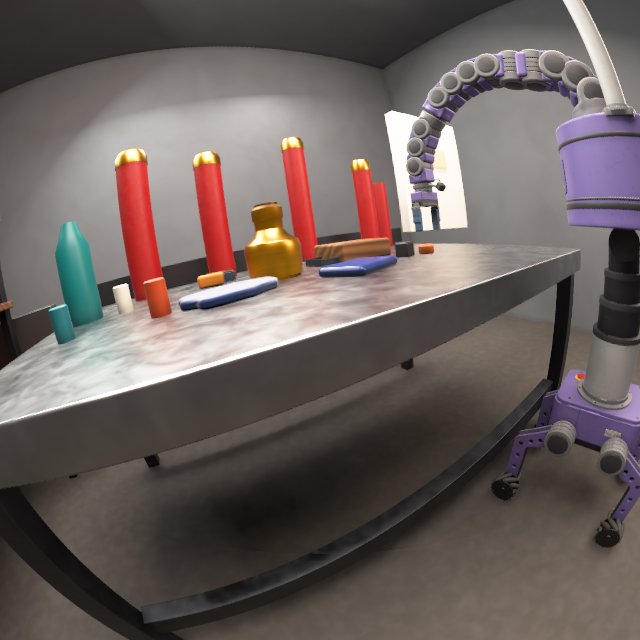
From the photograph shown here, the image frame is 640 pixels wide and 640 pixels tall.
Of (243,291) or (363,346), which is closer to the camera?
(363,346)

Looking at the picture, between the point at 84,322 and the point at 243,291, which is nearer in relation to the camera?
the point at 243,291

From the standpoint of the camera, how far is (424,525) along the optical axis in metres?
0.76

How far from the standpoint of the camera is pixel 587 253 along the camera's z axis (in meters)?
1.61

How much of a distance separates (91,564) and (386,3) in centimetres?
397.4

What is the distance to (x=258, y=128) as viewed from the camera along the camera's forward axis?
2.29 meters

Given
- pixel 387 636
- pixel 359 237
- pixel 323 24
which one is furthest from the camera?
pixel 323 24

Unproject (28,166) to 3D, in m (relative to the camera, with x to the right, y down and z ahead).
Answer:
(-2.420, -1.274, 1.373)

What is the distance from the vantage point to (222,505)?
94.3cm

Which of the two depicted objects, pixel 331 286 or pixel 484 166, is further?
pixel 484 166

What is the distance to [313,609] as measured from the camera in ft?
1.74

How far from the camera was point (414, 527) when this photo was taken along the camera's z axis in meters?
0.76

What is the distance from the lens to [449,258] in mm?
796

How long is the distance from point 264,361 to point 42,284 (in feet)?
8.58

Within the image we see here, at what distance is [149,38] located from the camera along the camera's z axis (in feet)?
4.68

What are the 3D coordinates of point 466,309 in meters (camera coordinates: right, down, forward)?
(0.237, -0.017, 0.442)

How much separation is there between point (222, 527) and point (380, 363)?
0.93m

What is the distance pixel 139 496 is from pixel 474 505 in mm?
1321

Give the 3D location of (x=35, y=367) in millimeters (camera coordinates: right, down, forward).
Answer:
(-473, 79, 330)

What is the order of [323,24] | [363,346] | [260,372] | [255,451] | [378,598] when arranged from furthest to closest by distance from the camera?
[323,24], [255,451], [378,598], [363,346], [260,372]

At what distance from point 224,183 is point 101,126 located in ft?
4.17

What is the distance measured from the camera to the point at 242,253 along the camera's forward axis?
1.27 m

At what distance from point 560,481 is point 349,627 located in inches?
34.02
